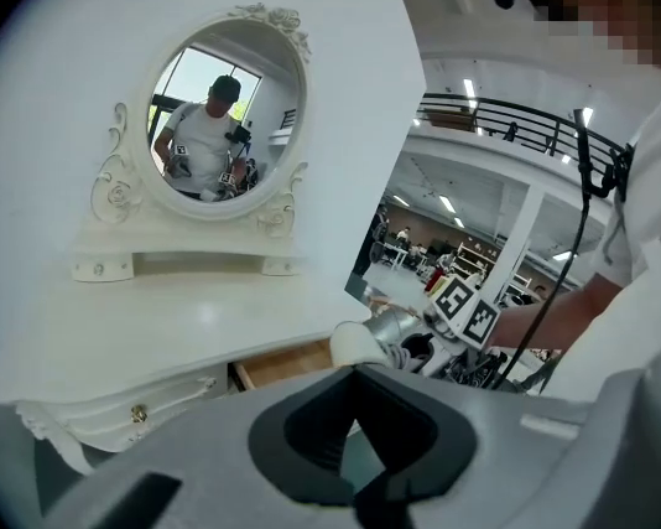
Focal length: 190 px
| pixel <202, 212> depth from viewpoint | 516 millimeters |
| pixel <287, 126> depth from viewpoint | 589 millimeters |
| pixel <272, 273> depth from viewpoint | 663 millimeters |
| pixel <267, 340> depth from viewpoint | 386 millimeters |
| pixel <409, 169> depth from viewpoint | 3875 millimeters |
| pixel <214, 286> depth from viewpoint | 486 millimeters |
